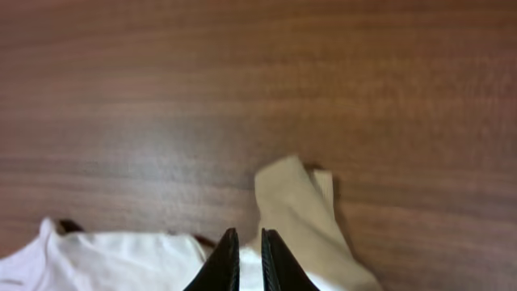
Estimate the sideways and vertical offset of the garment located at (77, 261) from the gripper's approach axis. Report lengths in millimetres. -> left by 135 millimetres and down by 91 millimetres
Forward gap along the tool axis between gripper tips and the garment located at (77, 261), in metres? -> 0.069 metres
